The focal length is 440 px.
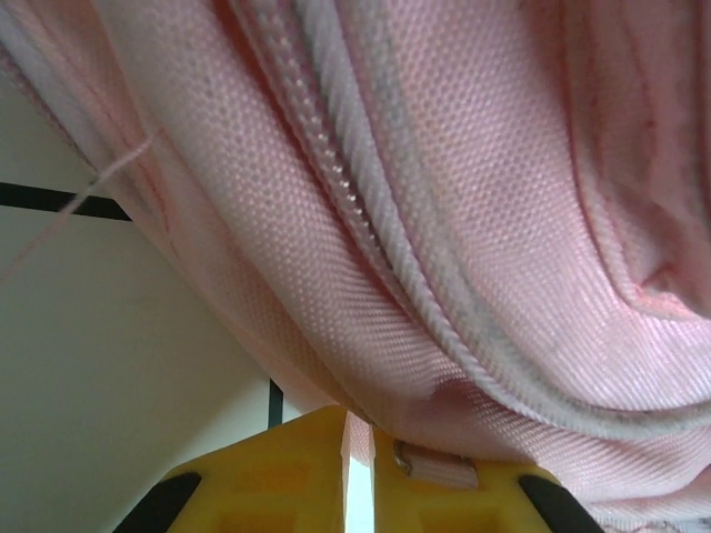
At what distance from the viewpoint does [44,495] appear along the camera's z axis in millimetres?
79

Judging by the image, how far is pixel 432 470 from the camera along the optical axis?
2.48 inches

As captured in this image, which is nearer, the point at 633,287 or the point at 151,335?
the point at 633,287

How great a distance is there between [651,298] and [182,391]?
88 mm

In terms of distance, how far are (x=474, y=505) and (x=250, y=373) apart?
6.2 cm

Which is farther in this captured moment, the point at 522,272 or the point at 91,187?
the point at 91,187

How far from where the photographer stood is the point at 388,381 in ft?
0.211

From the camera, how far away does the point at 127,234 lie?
3.48 inches

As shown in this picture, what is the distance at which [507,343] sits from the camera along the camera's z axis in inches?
2.40

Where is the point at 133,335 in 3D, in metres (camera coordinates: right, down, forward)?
(-0.045, 0.014, 0.089)

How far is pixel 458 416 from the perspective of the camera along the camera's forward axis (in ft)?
0.214

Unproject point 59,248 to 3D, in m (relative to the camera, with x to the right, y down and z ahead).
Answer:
(-0.055, -0.004, 0.081)

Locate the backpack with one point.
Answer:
(444, 222)

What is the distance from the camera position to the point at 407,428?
64mm

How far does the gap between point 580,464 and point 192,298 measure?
8.0cm

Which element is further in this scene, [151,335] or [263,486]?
[151,335]

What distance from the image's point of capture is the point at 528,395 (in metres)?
0.063

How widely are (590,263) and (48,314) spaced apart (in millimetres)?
91
